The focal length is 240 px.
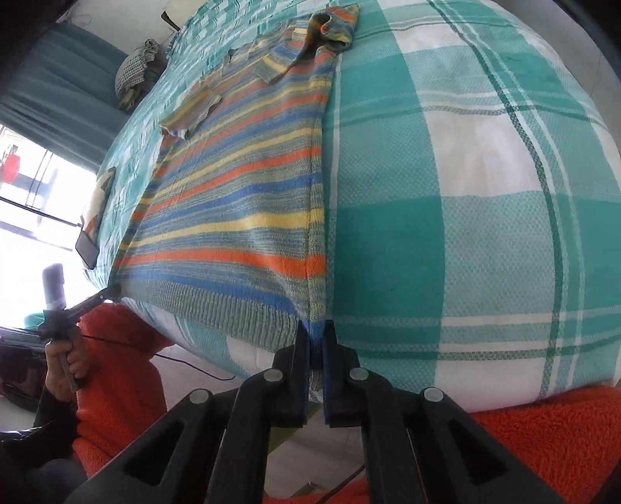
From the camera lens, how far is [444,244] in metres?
0.13

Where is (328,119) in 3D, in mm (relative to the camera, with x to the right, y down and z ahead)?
(13, -133, 187)

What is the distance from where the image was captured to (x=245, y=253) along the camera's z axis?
18.7cm

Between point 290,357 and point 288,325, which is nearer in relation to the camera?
point 290,357

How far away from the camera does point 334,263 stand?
0.16 meters

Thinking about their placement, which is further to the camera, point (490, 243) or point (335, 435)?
point (335, 435)

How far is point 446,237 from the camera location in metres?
0.13

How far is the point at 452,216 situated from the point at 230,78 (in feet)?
1.42

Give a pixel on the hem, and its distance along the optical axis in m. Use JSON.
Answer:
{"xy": [233, 313], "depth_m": 0.187}

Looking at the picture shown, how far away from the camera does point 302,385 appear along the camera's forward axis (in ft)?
0.24

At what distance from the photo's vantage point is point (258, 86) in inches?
10.01

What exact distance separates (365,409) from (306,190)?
0.471 feet

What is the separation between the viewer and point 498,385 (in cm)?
9.8

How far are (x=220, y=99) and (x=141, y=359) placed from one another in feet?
1.69

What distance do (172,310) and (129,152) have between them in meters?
0.70

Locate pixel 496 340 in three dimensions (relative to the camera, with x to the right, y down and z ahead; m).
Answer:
(0.106, 0.043, 0.103)

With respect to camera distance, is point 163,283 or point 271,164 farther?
point 163,283

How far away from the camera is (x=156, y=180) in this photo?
310 mm
